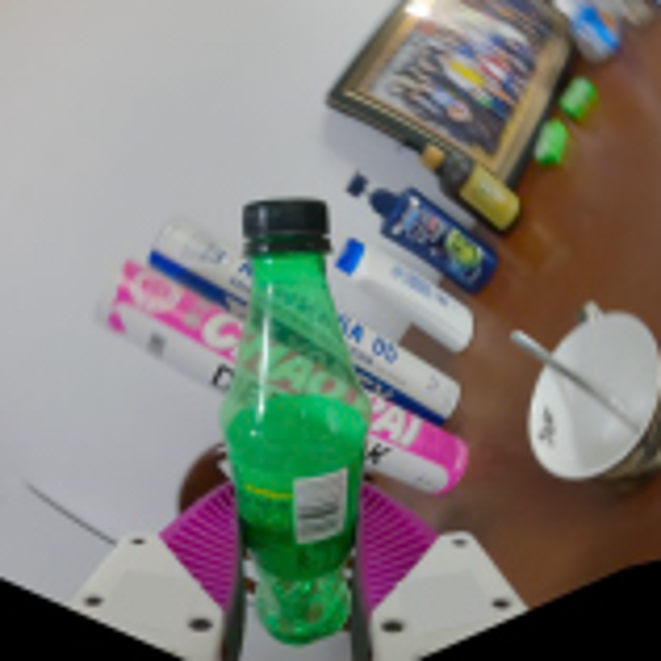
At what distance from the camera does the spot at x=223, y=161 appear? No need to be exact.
About 59 centimetres
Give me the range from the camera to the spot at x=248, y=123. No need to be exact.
About 57 centimetres
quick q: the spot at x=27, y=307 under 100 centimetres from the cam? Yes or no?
Yes
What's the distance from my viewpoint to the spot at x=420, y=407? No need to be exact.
About 42 centimetres
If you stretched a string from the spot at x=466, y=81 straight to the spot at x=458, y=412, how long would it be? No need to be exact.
About 55 centimetres
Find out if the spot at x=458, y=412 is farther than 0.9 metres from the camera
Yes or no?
No
